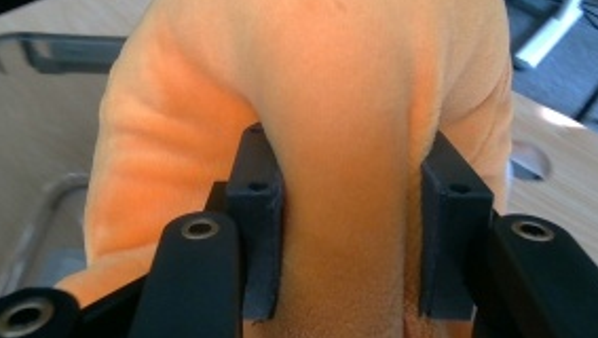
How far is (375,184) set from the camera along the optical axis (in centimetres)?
8.1

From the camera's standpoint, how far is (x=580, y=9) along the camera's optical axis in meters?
1.599

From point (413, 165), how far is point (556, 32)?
173.7 centimetres

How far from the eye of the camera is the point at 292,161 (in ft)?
0.267

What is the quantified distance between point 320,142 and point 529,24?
5.827 feet

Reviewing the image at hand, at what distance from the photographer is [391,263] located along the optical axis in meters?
0.083

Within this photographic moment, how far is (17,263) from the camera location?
332 millimetres

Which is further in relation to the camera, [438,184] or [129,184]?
[129,184]

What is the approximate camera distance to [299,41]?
0.077 meters

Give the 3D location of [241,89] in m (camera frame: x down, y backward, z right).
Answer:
(-0.015, -0.088, -0.011)

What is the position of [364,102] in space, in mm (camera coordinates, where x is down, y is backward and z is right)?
(-12, -78, 11)

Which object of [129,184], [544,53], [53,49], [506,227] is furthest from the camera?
[544,53]

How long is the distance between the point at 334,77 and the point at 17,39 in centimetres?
30.9

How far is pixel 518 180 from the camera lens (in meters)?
0.400

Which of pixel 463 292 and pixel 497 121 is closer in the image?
pixel 463 292

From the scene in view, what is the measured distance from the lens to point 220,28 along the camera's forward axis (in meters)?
0.086

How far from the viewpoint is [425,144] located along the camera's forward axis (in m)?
0.085

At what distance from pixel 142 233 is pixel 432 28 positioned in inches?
2.91

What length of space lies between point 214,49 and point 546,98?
1465 millimetres

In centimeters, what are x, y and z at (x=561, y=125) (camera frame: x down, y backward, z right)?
(-4.3, -44.5, 25.4)

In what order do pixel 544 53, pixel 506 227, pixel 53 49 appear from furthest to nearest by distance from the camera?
pixel 544 53 → pixel 53 49 → pixel 506 227

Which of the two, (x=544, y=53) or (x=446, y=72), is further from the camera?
(x=544, y=53)

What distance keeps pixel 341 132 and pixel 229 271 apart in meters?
0.031
